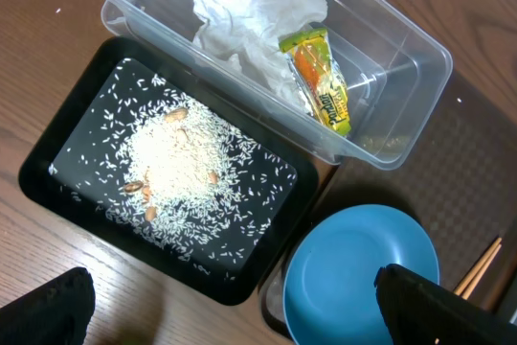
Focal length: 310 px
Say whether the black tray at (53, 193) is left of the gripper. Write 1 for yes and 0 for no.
1

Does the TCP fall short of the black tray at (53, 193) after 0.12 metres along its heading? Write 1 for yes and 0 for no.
1

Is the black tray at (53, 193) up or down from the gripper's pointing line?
down

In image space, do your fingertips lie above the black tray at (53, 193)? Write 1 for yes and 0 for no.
0

